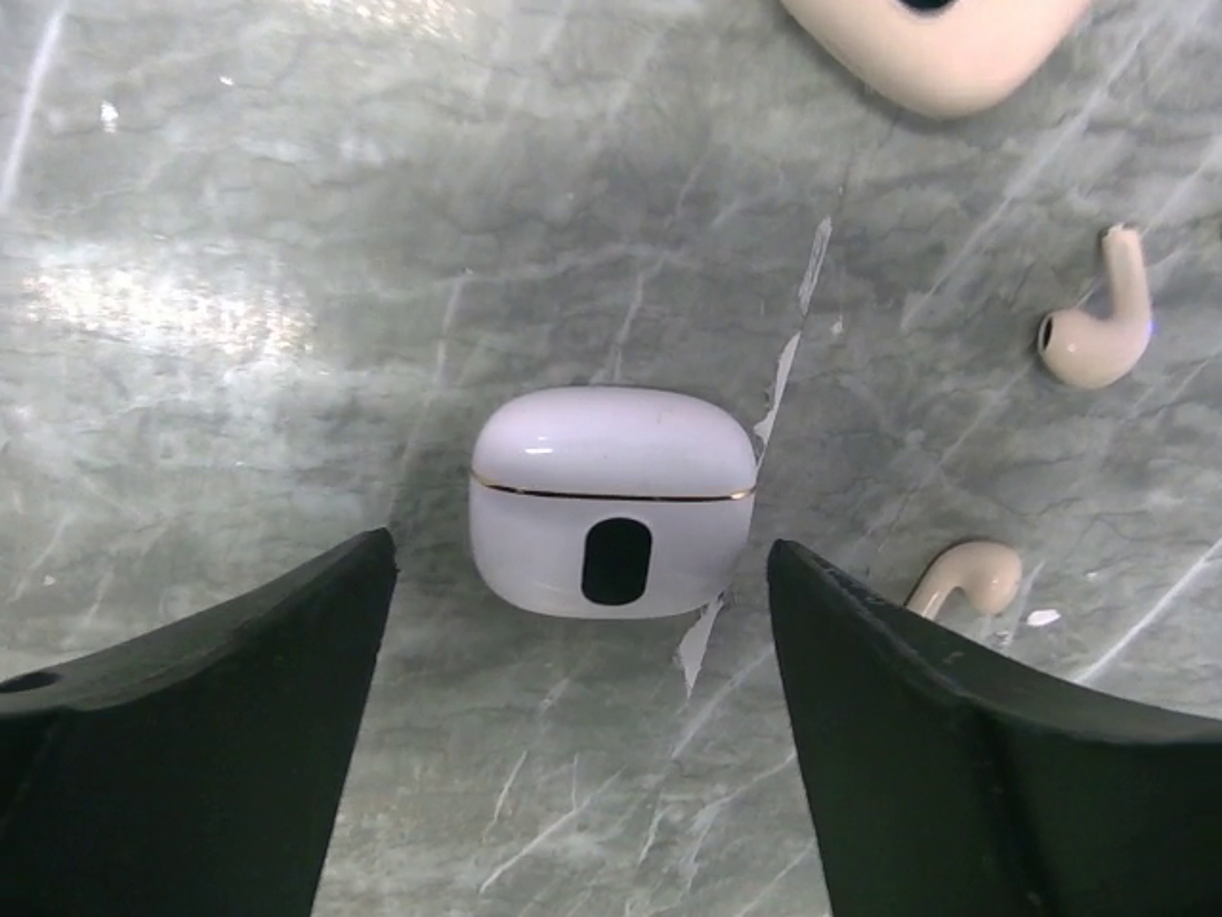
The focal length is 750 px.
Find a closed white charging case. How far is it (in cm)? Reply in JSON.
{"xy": [611, 501], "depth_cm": 13.2}
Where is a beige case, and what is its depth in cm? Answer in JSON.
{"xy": [938, 39], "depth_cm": 11.0}
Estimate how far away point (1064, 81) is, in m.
0.136
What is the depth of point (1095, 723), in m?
0.063
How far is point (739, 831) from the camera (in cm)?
20.1
